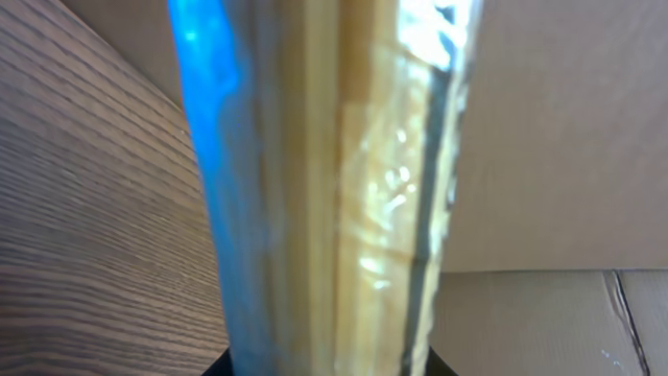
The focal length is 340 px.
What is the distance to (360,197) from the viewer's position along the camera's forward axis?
0.207ft

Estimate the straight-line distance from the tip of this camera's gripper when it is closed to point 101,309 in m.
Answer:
0.146

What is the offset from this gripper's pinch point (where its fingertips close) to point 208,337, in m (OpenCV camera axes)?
(-0.088, 0.074, 0.148)

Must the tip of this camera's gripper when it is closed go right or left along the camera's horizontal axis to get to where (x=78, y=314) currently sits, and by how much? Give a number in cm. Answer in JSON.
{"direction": "left", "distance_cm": 12.3}

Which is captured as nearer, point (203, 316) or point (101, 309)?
point (101, 309)

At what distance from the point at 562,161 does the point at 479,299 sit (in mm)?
476

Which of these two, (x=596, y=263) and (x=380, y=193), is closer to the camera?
(x=380, y=193)

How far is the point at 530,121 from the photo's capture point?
283mm

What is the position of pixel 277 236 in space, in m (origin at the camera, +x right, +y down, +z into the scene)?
(-0.010, 0.010, 0.064)

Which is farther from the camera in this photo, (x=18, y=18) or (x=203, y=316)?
(x=203, y=316)

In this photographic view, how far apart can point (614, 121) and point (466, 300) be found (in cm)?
54.0

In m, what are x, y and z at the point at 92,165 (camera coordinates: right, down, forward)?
(-0.128, -0.011, 0.181)

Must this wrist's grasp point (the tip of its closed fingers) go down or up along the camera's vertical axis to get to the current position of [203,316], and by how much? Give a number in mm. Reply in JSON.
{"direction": "down", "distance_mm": 58}

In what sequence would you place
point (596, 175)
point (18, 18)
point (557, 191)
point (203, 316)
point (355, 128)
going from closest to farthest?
point (355, 128) < point (18, 18) < point (203, 316) < point (596, 175) < point (557, 191)

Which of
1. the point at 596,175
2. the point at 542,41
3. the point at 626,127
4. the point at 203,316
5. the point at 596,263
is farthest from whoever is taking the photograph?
the point at 596,263

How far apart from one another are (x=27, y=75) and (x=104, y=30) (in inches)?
2.26

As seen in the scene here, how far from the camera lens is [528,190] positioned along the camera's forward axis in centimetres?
38.9

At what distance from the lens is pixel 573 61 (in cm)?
22.5

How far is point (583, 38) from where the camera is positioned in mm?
210

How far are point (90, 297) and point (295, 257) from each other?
0.163 metres

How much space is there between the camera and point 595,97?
25.4 centimetres

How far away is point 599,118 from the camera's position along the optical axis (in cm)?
27.5

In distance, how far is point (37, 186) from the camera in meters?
0.155

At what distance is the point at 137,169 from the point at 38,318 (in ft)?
0.296

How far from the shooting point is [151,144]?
0.719ft

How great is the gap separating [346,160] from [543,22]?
0.686 feet

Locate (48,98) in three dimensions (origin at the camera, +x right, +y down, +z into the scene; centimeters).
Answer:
(-13.9, -4.3, 16.5)
